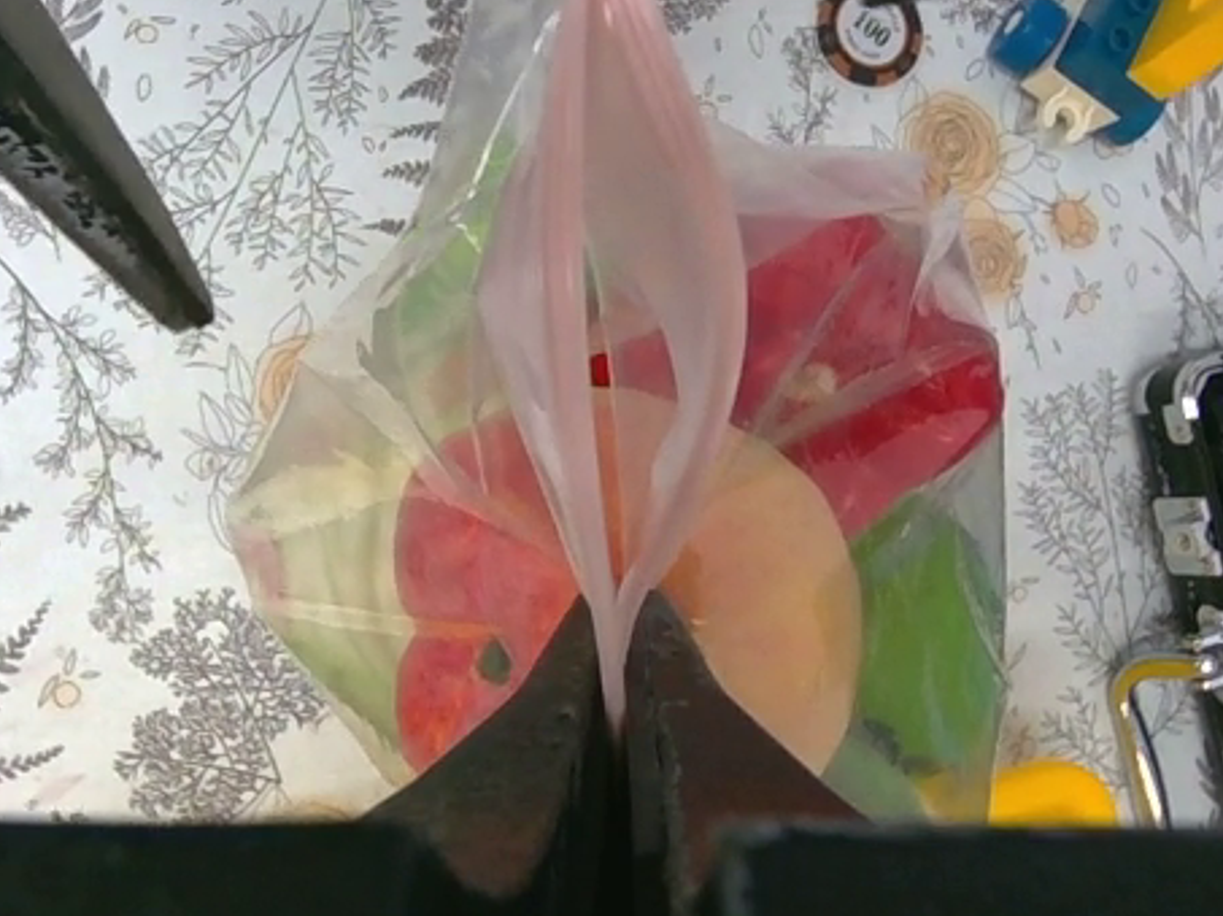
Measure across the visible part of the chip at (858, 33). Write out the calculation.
True size ≈ 3.8 cm
Edges: (819, 16), (916, 58)
Apparent size = √((916 - 819)² + (58 - 16)²) = 106 px
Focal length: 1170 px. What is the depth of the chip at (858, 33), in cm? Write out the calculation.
Depth = focal length · true size / apparent size = 1170 · 3.8 / 106 = 41.9 cm
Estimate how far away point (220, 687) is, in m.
0.355
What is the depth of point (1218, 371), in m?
0.404
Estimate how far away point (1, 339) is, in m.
0.342
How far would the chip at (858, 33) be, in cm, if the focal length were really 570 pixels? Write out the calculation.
Depth = focal length · true size / apparent size = 570 · 3.8 / 106 = 20.4 cm
